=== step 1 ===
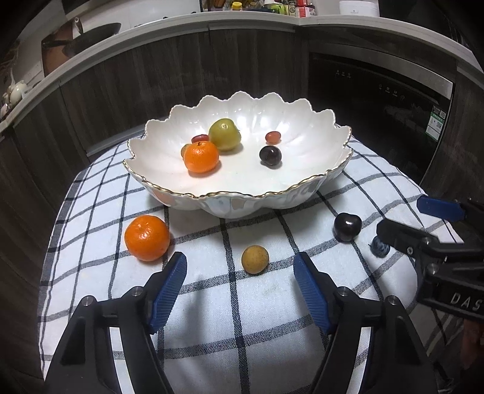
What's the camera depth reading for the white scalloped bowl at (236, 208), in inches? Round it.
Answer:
5
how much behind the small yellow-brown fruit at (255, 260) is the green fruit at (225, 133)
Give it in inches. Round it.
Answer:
4
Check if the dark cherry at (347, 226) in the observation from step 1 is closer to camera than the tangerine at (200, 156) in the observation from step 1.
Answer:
Yes.
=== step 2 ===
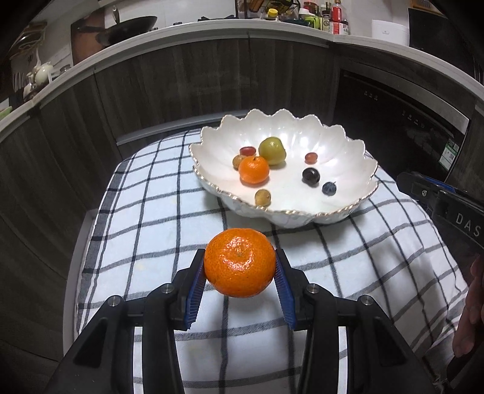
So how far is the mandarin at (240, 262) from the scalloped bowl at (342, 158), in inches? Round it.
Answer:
12
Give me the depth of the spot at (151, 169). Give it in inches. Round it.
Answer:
13
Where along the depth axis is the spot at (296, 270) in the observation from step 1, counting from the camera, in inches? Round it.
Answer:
4
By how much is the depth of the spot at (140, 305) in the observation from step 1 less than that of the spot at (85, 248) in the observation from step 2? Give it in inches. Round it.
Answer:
26
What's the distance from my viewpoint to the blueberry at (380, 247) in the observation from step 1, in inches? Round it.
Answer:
5
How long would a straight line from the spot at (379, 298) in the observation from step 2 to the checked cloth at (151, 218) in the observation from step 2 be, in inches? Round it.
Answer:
13
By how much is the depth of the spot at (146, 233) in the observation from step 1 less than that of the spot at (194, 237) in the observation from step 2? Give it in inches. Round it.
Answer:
3
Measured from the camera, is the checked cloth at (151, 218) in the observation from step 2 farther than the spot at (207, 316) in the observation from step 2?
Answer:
Yes.
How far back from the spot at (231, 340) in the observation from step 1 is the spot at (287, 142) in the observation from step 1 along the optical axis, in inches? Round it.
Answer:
7
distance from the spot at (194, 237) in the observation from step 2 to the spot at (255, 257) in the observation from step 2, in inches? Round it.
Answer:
6
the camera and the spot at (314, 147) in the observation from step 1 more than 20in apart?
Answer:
No.
